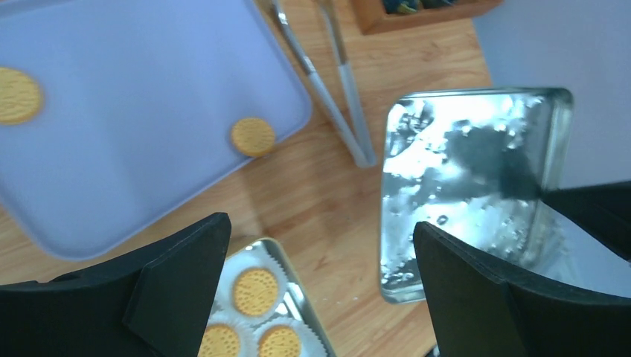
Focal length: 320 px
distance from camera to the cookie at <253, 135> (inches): 14.1
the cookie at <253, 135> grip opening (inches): 1.9
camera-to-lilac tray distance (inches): 12.9
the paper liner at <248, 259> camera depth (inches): 13.2
